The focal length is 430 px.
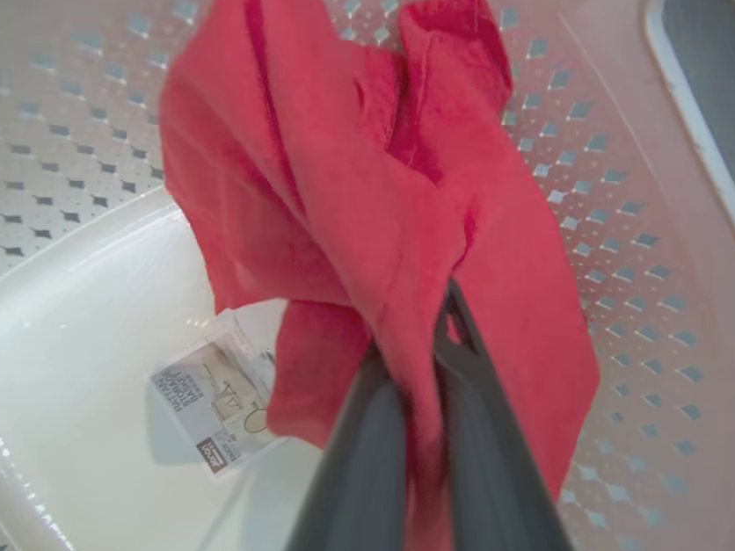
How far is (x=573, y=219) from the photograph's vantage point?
0.152m

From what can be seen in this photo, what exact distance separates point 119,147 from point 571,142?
0.516 feet

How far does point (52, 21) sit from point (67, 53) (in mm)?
11

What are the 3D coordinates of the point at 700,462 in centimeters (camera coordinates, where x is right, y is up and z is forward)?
(10.4, -5.9, 12.2)

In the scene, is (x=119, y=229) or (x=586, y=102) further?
(x=119, y=229)

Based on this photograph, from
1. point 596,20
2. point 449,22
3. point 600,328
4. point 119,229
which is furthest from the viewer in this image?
point 119,229

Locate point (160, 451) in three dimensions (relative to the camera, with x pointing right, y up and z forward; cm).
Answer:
(-9.5, -8.1, 21.7)

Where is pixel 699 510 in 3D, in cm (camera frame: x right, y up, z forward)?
(9.9, -7.1, 11.7)

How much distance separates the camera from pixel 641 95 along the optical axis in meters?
0.106

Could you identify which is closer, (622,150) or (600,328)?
(622,150)

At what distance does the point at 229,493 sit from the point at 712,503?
0.647 feet

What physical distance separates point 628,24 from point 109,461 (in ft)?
0.864

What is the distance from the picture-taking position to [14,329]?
21.2cm

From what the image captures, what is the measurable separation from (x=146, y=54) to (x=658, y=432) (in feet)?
0.664

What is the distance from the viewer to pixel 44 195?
6.72 inches

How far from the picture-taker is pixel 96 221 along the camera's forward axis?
7.81 inches

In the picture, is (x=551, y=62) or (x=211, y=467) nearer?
(x=551, y=62)

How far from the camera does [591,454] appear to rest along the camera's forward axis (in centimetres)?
15.8

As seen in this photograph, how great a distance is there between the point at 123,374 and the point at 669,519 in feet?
0.745

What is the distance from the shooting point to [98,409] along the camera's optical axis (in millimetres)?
216

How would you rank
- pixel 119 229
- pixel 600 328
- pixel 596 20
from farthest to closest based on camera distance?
pixel 119 229, pixel 600 328, pixel 596 20

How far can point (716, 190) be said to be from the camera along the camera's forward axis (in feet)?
0.331

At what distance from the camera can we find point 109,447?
0.216 meters
